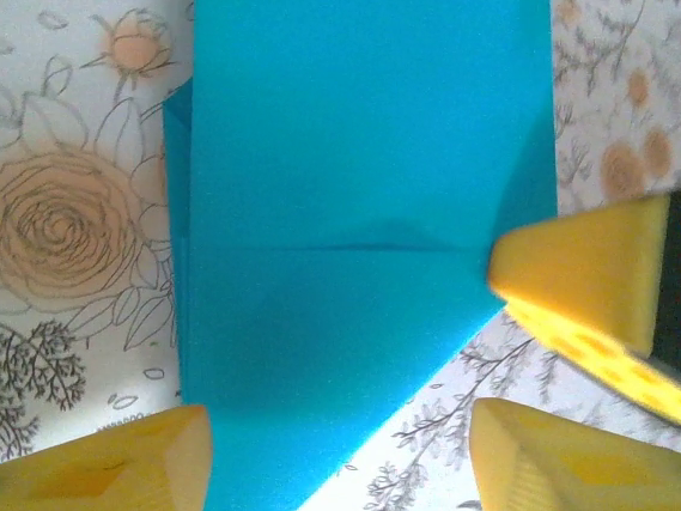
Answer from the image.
what depth is the spot at <401, 90> at

approx. 12.7 centimetres

how far away is the spot at <401, 90> from the spot at <26, 378>

approx. 12.3 centimetres

Verify: the spot at <98, 366> has smaller depth from the camera than the spot at <573, 10>. True or false?

true

whether the spot at <454, 236> is farther from the viewer than the spot at <585, 125>
True or false?

false

